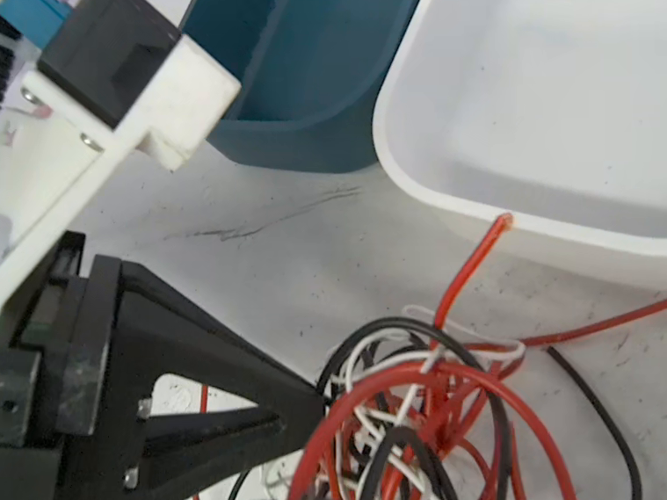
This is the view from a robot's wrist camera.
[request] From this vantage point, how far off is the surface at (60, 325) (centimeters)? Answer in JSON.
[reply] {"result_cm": 14.5}
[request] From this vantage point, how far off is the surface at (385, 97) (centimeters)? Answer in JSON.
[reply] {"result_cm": 27.2}
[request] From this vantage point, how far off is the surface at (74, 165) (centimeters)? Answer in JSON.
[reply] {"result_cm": 14.6}
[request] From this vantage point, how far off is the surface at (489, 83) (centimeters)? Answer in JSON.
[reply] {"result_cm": 32.7}
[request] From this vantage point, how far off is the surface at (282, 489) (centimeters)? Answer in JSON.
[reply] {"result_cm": 28.9}
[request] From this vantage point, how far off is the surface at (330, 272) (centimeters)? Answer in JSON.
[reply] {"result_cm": 32.7}
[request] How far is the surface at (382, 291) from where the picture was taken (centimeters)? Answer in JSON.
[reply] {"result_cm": 31.0}
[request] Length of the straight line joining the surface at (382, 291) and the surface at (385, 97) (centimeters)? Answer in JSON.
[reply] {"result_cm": 9.3}
